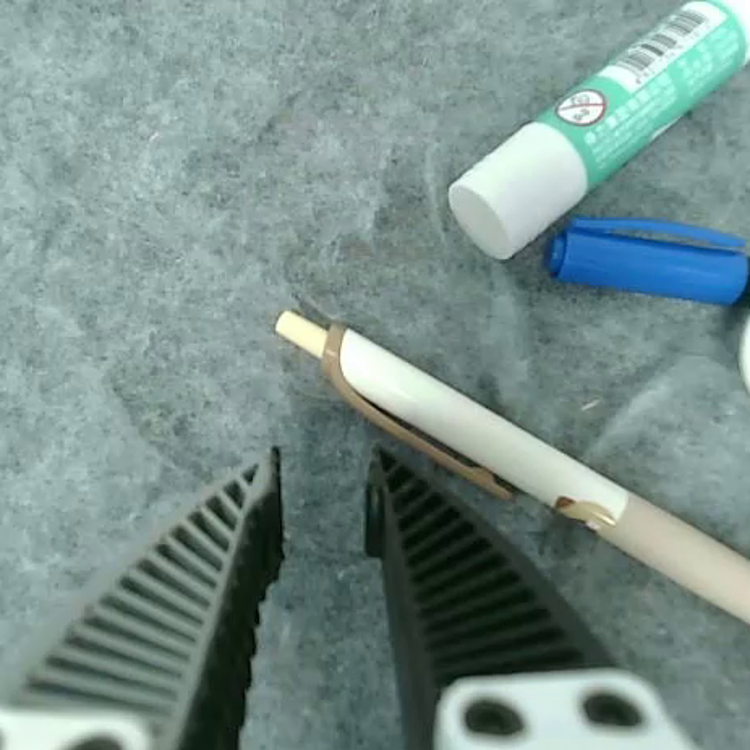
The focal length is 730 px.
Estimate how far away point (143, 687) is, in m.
0.080
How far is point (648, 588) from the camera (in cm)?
15.4
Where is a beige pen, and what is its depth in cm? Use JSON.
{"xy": [400, 397], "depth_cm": 15.3}
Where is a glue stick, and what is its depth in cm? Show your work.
Location: (545, 169)
Opposite edges: (592, 77), (647, 145)
Apparent size = √((647 - 592)² + (145 - 77)²) = 87 px
Real size ≈ 1.9 cm
Distance from the camera = focal length · real size / apparent size = 730 · 1.9 / 87 = 15.9 cm
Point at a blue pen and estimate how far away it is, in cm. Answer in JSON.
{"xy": [592, 255], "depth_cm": 16.0}
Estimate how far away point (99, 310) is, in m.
0.170
